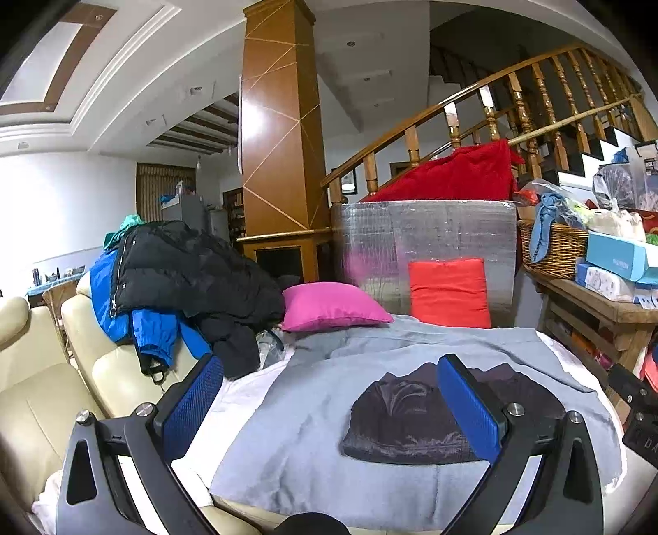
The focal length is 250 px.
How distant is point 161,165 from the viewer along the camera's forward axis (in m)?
3.706

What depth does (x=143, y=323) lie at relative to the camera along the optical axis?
0.526m

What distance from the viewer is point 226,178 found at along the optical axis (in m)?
4.876

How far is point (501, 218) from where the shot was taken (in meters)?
1.036

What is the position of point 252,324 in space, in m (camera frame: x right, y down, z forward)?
(-0.265, 0.147, 0.859)

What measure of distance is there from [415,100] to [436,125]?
0.561m

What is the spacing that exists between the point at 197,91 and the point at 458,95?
2.742 meters

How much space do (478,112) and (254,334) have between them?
4.265 m

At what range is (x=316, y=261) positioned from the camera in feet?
4.120

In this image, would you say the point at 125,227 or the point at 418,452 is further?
the point at 125,227

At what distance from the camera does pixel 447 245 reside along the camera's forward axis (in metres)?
1.199

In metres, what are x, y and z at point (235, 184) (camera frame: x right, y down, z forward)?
(-1.967, -2.093, 4.856)

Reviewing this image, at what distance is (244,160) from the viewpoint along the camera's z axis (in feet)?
4.025

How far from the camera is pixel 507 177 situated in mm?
985

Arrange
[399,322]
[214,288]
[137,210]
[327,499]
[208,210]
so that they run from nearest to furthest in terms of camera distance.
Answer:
[327,499]
[214,288]
[399,322]
[137,210]
[208,210]

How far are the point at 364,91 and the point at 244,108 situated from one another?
2790 mm

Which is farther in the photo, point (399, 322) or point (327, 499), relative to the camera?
point (399, 322)

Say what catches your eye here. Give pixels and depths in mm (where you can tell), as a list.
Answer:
- orange cushion (450, 292): 1111 mm
- pink cushion (329, 305): 889 mm
- grey blanket (313, 411): 595 mm
- cream sofa (40, 370)
- dark purple garment (407, 415): 475 mm
